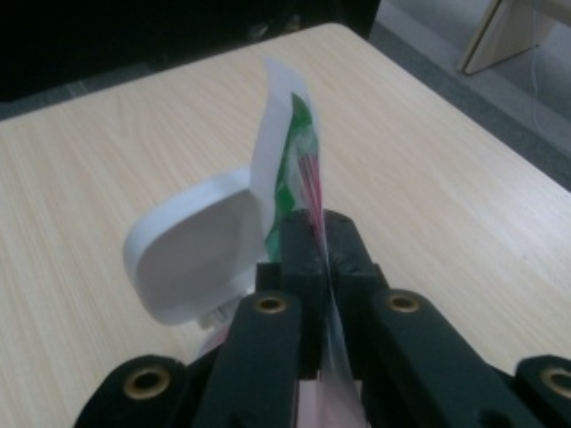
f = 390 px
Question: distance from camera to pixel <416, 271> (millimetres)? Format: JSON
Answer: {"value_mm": 335}

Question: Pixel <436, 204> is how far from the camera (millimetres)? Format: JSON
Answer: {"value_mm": 382}

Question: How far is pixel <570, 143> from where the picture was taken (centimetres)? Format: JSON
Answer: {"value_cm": 142.8}

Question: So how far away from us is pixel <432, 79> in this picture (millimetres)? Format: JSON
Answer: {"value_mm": 1584}

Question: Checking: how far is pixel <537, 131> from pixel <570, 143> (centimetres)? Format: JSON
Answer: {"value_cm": 11.5}

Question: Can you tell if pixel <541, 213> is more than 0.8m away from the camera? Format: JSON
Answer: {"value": false}

